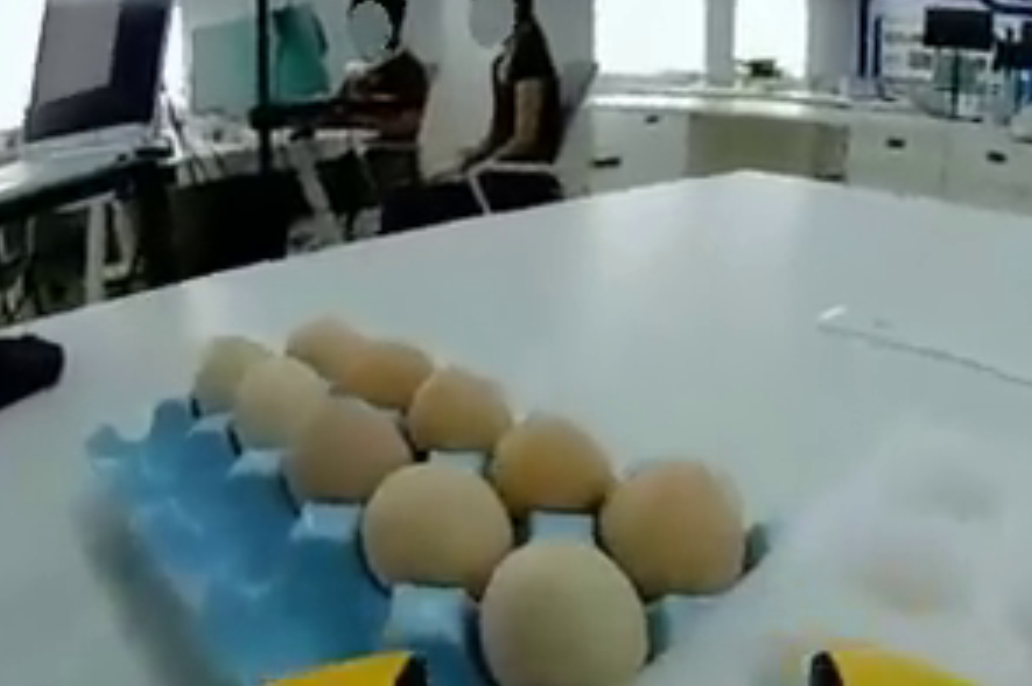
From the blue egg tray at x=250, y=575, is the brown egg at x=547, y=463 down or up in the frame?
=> Up.
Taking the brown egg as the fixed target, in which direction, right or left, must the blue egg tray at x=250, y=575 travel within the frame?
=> Right.
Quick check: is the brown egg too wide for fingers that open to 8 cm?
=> No.
